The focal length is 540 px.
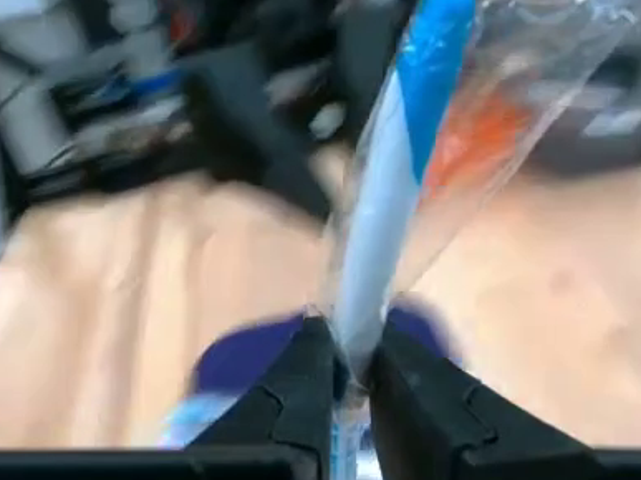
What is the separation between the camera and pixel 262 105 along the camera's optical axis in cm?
18.4

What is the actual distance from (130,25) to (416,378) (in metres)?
2.870

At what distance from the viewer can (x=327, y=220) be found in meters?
0.168

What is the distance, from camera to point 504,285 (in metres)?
0.443

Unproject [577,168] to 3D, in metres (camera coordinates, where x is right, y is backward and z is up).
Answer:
(0.255, -0.548, 0.072)

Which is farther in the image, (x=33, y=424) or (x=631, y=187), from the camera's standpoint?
(x=631, y=187)

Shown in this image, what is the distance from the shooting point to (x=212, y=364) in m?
0.408

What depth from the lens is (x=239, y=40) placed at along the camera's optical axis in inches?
8.00

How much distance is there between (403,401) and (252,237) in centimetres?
47.9

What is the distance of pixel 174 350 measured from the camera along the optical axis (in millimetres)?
429

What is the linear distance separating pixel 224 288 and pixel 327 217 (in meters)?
0.334

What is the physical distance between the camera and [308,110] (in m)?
0.225

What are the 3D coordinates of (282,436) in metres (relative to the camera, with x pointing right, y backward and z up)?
(-0.004, -0.060, -0.022)

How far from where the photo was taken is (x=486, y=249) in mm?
484

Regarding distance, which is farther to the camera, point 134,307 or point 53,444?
point 134,307

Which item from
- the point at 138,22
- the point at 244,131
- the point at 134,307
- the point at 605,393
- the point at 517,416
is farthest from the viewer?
the point at 138,22

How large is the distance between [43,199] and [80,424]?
1.280ft
